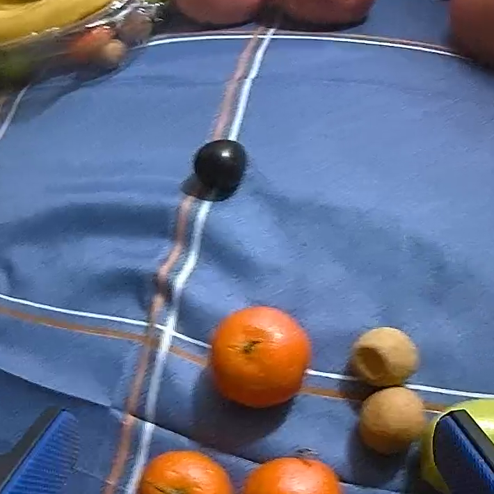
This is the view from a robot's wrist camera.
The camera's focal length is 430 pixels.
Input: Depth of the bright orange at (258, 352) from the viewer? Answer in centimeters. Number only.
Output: 15.5
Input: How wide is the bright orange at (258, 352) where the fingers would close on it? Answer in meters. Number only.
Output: 0.038
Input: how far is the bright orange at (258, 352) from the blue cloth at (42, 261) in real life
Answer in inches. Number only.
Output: 5.8
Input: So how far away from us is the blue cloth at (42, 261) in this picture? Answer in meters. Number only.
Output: 0.226
